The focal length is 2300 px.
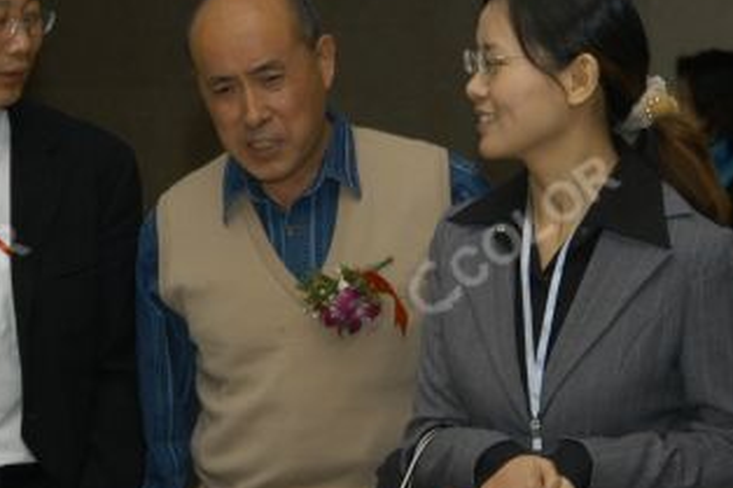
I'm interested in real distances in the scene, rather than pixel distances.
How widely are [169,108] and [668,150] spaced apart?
7435 mm

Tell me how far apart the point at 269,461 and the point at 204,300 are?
0.99ft

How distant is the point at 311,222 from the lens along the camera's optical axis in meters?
3.94

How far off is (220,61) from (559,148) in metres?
0.70

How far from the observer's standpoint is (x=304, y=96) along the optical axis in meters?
3.91

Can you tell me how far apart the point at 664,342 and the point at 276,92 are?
2.89 ft

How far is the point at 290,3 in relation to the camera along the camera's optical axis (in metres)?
3.97

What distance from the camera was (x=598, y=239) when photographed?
11.3 feet

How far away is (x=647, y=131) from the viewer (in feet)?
12.0

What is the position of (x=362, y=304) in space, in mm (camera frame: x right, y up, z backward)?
(-6, -99, -3748)

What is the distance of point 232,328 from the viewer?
3.84 m

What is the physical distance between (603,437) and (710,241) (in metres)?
0.35

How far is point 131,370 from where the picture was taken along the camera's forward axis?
157 inches

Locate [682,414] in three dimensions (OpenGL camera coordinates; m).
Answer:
(0.47, -0.25, -3.45)

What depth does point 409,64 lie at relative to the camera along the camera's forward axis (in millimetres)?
10128

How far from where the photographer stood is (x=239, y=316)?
384 cm

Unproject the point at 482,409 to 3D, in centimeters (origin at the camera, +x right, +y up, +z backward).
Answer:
(17, -25, -343)

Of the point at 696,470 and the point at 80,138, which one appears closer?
the point at 696,470

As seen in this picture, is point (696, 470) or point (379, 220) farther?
point (379, 220)

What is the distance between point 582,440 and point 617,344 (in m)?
0.15
